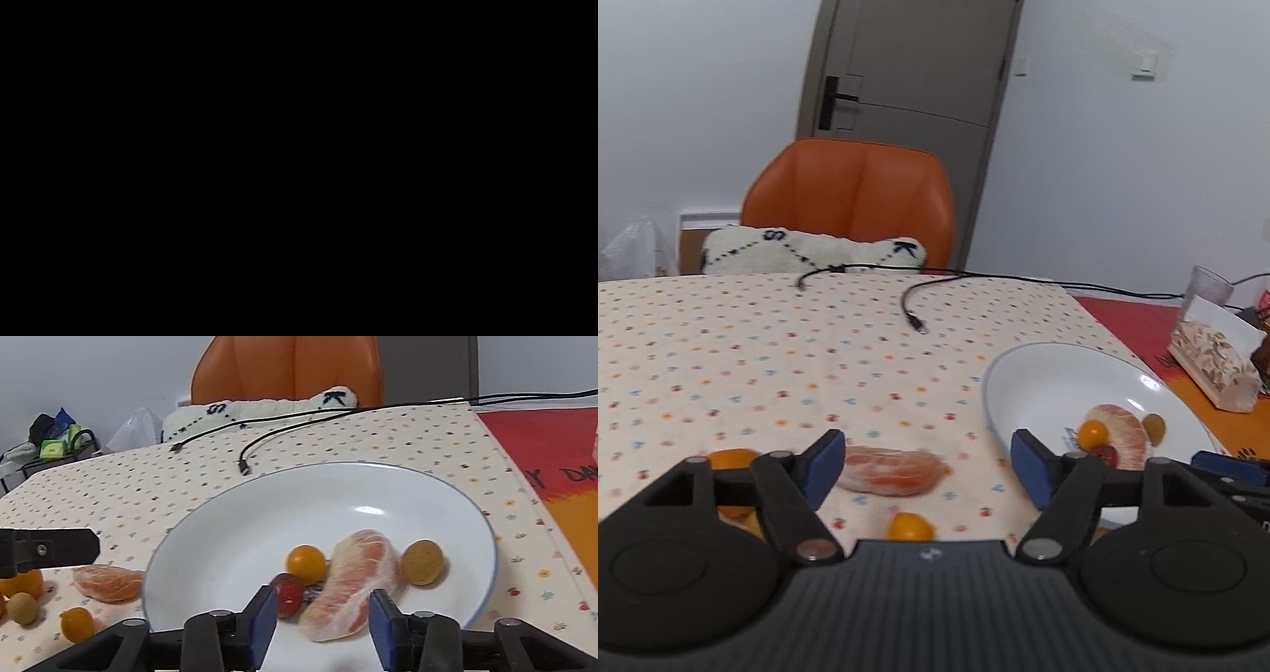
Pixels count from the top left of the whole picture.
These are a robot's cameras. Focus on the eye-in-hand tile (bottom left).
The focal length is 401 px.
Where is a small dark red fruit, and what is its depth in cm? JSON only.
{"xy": [288, 594], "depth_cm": 21.6}
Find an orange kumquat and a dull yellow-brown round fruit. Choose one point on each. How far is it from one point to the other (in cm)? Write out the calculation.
Orange kumquat: pixel (306, 562), depth ~ 23.7 cm
Dull yellow-brown round fruit: pixel (421, 562), depth ~ 22.3 cm
Gap in the image plane ~ 6.7 cm
Depth gap = 23.7 - 22.3 = 1.4 cm
Total distance = sqrt(gap in the image plane**2 + depth gap**2) = sqrt(6.7**2 + 1.4**2) = 6.8 cm
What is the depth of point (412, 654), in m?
0.093
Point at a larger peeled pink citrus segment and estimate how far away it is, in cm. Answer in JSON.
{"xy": [352, 584], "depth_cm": 21.7}
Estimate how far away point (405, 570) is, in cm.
22.7
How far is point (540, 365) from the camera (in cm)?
108.6
